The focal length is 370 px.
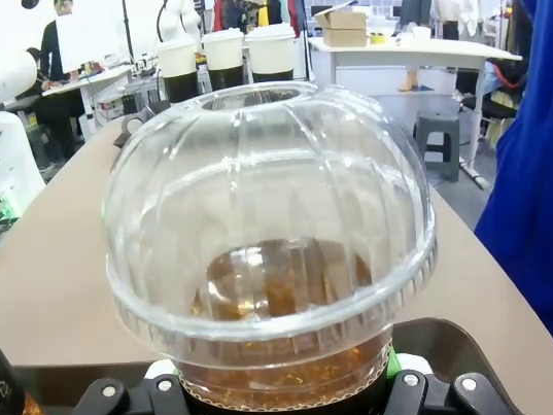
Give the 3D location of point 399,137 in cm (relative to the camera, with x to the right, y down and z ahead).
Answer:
(3.2, -1.9, 9.4)

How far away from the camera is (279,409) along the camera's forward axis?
0.276 feet

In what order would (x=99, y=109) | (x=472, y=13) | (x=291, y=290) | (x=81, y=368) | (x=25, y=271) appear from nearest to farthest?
(x=291, y=290) → (x=81, y=368) → (x=25, y=271) → (x=99, y=109) → (x=472, y=13)

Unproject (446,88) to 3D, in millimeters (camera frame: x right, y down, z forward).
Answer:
(2149, -1553, 4274)

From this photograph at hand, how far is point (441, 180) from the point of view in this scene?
224.4cm

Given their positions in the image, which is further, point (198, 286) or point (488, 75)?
point (488, 75)

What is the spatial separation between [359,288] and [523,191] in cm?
36.6

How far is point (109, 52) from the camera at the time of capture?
224.8cm

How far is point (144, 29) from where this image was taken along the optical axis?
241.7 centimetres

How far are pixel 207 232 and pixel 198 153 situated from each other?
0.062 ft

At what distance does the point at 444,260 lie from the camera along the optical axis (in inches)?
12.42

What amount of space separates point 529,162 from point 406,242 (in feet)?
1.14

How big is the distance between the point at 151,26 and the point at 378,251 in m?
2.90

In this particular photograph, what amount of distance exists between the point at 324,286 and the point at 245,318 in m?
0.02

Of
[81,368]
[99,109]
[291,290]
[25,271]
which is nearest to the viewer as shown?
[291,290]

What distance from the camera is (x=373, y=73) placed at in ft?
14.23

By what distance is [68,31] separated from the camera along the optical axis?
6.192 ft

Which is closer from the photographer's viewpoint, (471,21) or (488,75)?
(488,75)

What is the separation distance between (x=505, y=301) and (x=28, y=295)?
45.4 cm

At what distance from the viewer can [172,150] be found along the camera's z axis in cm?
8.9

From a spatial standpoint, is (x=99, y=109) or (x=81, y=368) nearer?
(x=81, y=368)

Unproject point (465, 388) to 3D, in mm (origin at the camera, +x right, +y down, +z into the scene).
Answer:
(51, 48, 83)

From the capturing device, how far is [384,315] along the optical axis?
8.2cm
